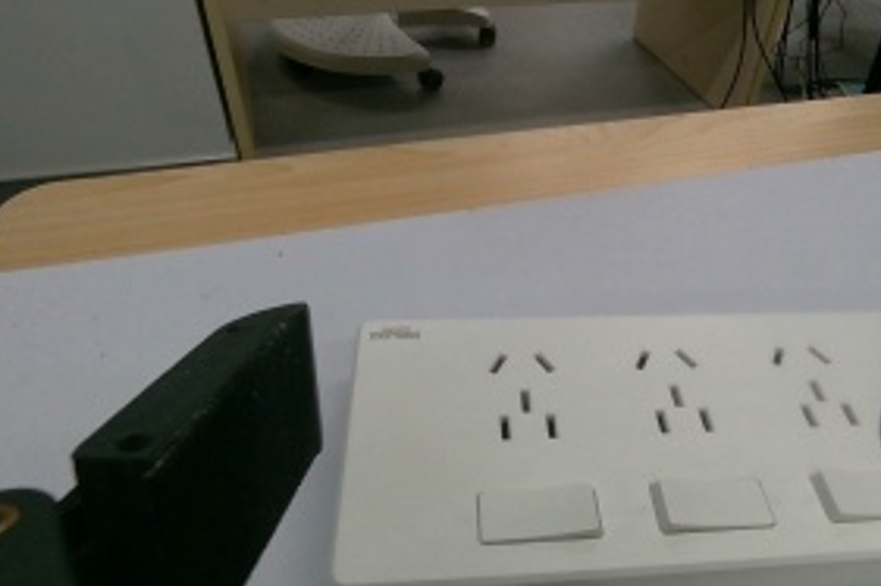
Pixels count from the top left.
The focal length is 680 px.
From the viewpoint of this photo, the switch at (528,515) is 17 centimetres away.
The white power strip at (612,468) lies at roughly 18 centimetres from the camera.
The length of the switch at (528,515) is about 3 centimetres.
